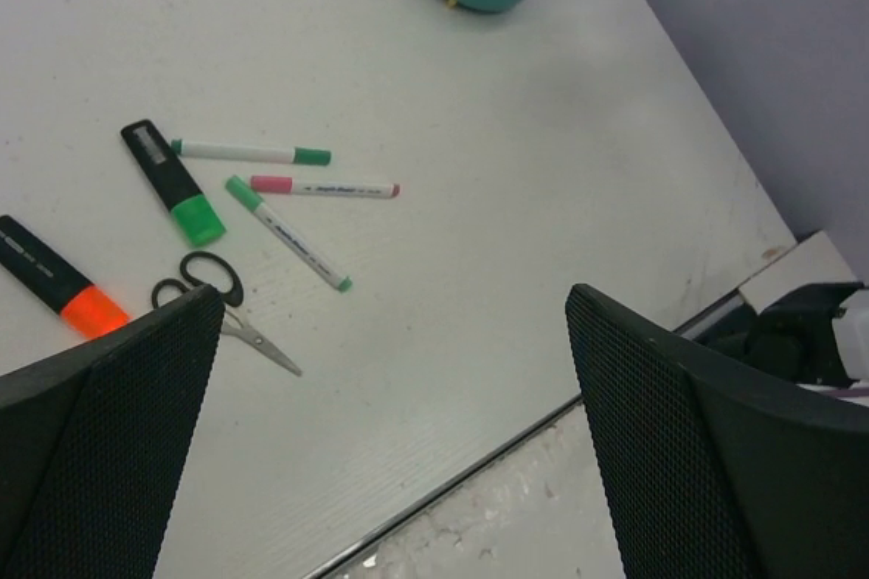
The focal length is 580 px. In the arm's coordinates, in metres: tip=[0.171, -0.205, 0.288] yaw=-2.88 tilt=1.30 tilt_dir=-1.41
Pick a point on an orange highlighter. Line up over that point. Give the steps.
Orange highlighter: pixel (37, 268)
Going straight down, the gripper lands at: (251, 430)
Error right in the picture ≈ -0.144 m
Error up in the picture ≈ 0.087 m
Picture right, in the arm's axes = (cos(yaw), sin(yaw)) = (cos(-2.88), sin(-2.88)) = (-0.966, -0.259)
Picture up, in the arm's axes = (-sin(yaw), cos(yaw)) = (0.259, -0.966)
Move = error right × picture right + error up × picture up = -0.144 × (-0.966, -0.259) + 0.087 × (0.259, -0.966) = (0.162, -0.047) m
Goal = tip + move = (0.171, -0.205) + (0.162, -0.047) = (0.333, -0.252) m
Length of the move = √(0.162² + (-0.047)²) = 0.169 m
Lined up to begin with (within 0.02 m)? 0.169 ≥ 0.02, so no
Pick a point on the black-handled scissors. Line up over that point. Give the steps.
Black-handled scissors: pixel (238, 327)
Going straight down, the gripper lands at: (251, 430)
Error right in the picture ≈ -0.017 m
Error up in the picture ≈ 0.068 m
Picture right, in the arm's axes = (cos(yaw), sin(yaw)) = (cos(-2.88), sin(-2.88)) = (-0.966, -0.259)
Picture up, in the arm's axes = (-sin(yaw), cos(yaw)) = (0.259, -0.966)
Move = error right × picture right + error up × picture up = -0.017 × (-0.966, -0.259) + 0.068 × (0.259, -0.966) = (0.034, -0.061) m
Goal = tip + move = (0.171, -0.205) + (0.034, -0.061) = (0.205, -0.266) m
Length of the move = √(0.034² + (-0.061)²) = 0.070 m
Lined up to begin with (within 0.02 m)? 0.070 ≥ 0.02, so no
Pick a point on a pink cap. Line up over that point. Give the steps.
Pink cap: pixel (267, 183)
Going straight down, the gripper lands at: (251, 430)
Error right in the picture ≈ -0.011 m, ignoring height (the point only appears right of the landing spot because of the viewpoint)
Error up in the picture ≈ 0.179 m
Picture right, in the arm's axes = (cos(yaw), sin(yaw)) = (cos(-2.88), sin(-2.88)) = (-0.966, -0.259)
Picture up, in the arm's axes = (-sin(yaw), cos(yaw)) = (0.259, -0.966)
Move = error right × picture right + error up × picture up = -0.011 × (-0.966, -0.259) + 0.179 × (0.259, -0.966) = (0.057, -0.170) m
Goal = tip + move = (0.171, -0.205) + (0.057, -0.170) = (0.228, -0.375) m
Length of the move = √(0.057² + (-0.170)²) = 0.179 m
Lined up to begin with (within 0.02 m)? 0.179 ≥ 0.02, so no
